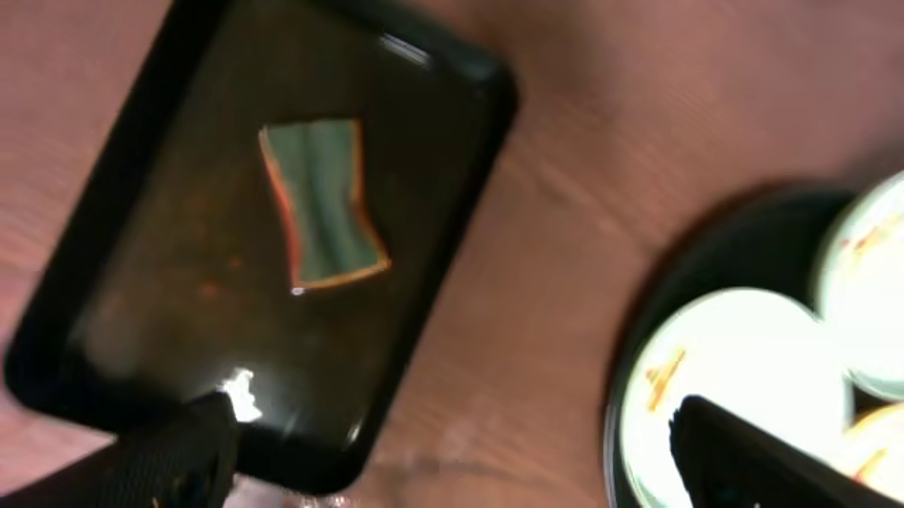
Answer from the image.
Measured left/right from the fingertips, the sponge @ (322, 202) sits 0.073 metres left.
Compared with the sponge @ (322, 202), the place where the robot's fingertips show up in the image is lower.
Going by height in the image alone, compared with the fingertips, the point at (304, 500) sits lower.
